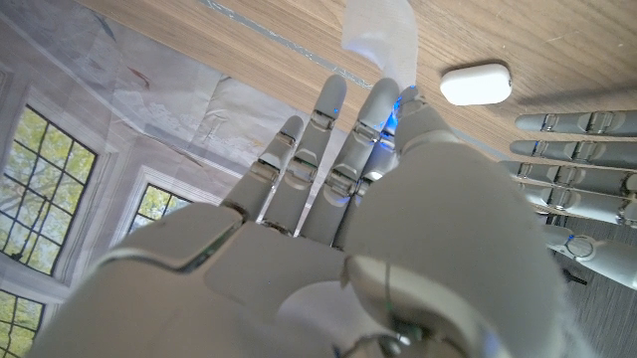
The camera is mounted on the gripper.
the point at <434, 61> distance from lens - 0.231 m.
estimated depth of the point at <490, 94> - 0.217 m.
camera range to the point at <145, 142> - 0.505 m.
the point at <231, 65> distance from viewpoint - 0.461 m.
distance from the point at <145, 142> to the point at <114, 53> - 0.189 m.
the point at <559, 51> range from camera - 0.171 m.
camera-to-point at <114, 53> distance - 0.489 m.
